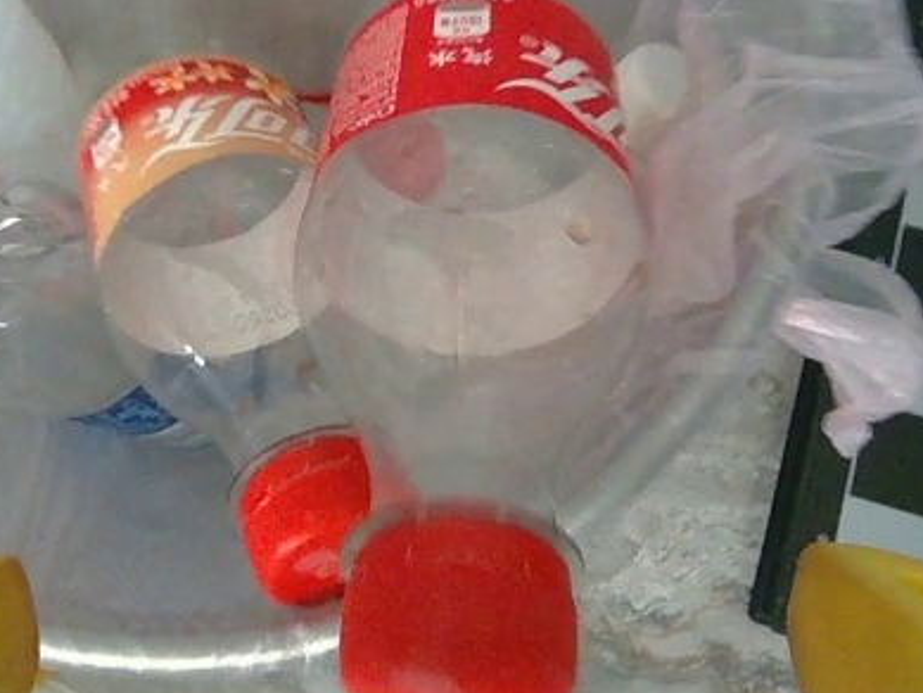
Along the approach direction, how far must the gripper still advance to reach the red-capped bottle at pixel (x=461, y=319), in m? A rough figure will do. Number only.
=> 0.06
